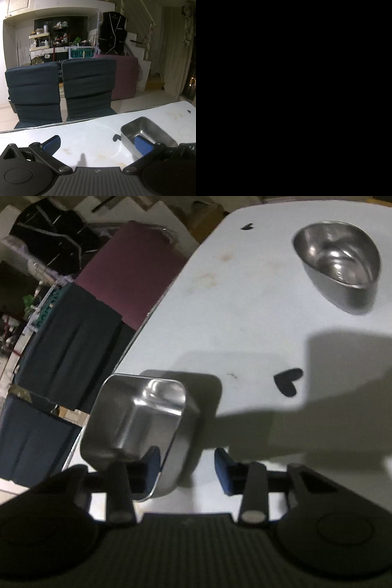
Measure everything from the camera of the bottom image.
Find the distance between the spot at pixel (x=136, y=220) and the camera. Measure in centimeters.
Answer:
138.9 centimeters
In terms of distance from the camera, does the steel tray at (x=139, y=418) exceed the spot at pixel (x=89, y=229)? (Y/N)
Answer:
N
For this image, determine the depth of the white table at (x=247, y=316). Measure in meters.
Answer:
0.231 meters
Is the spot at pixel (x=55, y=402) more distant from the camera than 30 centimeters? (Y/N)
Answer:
Y
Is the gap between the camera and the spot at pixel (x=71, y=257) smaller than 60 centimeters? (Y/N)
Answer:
N
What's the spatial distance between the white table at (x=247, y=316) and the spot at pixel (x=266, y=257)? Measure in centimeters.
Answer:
11.1 centimeters
